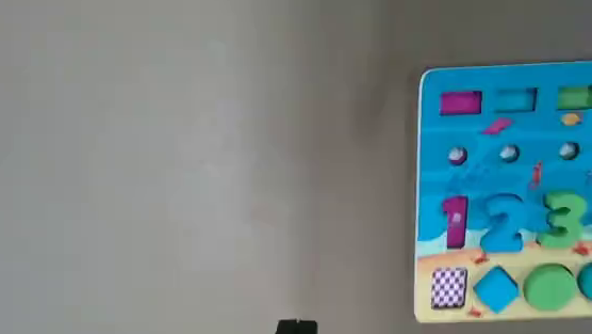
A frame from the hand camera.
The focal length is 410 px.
To move the green circle away from the middle of the image, do I slide it right or left?
Answer:
right
If the hand sits mid-frame, which side of it, right or left, has less room to spare because of the toy board located at (538,165)?
Answer:
right
